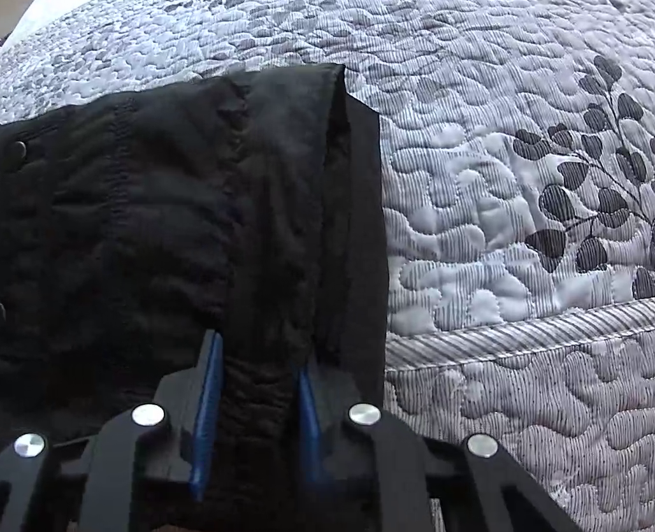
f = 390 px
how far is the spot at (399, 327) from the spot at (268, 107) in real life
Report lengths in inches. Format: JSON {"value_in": 4.6}
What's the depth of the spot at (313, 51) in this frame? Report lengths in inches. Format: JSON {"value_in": 10.4}
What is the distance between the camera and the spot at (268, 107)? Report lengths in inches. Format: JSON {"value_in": 5.2}
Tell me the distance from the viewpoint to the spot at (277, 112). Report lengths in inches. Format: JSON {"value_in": 5.1}
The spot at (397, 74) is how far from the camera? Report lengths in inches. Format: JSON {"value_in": 9.4}
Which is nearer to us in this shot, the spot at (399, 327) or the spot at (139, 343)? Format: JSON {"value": "spot at (139, 343)"}
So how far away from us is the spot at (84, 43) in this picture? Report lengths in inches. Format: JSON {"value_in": 15.9}
